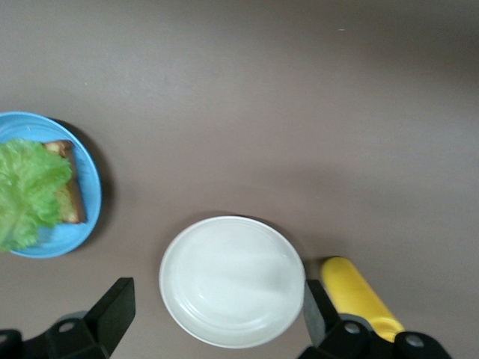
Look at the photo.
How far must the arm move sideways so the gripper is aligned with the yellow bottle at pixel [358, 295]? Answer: 14.0 centimeters to the right
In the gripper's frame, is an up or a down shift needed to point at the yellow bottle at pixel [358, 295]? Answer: down
